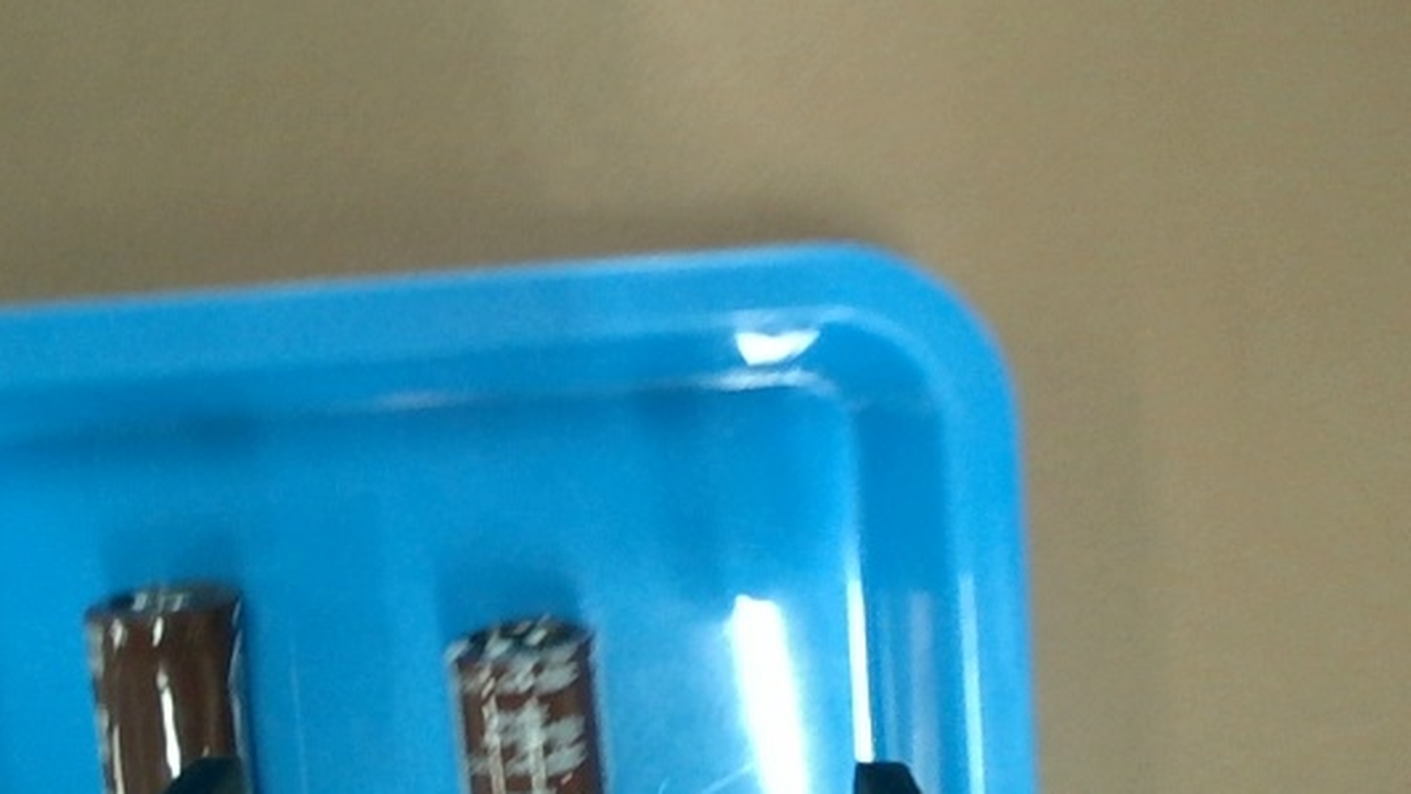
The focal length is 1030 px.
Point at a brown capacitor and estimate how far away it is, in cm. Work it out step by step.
Pixel: (530, 752)
Edge pixels: (464, 760), (599, 745)
Span in the image = sqrt((599 - 464)^2 + (760 - 745)^2) = 136 px
True span ≈ 2.7 cm
Depth = focal length * true span / span in the image = 1030 * 2.7 / 136 = 20.4 cm
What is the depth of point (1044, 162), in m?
0.219
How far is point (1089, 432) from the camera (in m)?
0.224
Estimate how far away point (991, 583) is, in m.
0.194
